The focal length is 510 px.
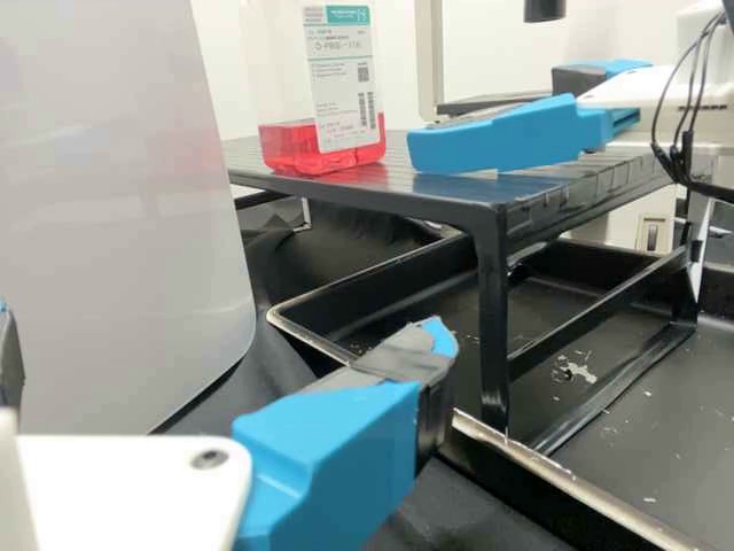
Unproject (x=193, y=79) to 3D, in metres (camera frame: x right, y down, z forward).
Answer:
(-0.114, -0.131, 0.344)

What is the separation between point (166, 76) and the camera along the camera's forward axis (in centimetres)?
32.5

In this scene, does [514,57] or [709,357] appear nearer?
[709,357]

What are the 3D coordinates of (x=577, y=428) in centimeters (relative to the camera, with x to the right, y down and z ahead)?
(12.7, 9.0, 30.8)

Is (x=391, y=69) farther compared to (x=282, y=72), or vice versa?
(x=391, y=69)

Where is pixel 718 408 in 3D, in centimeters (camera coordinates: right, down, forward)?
(21.6, 8.0, 31.8)

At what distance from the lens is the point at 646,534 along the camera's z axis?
7.68 inches

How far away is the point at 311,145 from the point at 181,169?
86 millimetres

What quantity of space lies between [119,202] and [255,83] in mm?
130

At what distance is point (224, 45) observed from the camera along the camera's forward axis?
33.22 inches

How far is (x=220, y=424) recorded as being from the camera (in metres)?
0.35

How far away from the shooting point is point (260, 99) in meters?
0.37

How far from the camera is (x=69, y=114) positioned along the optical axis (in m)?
0.27

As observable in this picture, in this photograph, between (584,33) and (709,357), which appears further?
(584,33)

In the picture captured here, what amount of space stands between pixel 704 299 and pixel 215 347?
0.39 metres

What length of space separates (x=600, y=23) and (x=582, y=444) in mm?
636

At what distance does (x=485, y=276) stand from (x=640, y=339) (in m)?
0.24

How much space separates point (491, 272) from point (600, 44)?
64.4 centimetres

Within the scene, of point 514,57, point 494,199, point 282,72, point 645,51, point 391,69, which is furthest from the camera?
point 391,69

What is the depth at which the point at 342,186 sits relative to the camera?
1.007ft

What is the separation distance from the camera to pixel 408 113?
1005mm

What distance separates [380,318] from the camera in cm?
47.5

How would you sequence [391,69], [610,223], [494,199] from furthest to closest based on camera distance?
[391,69] > [610,223] > [494,199]
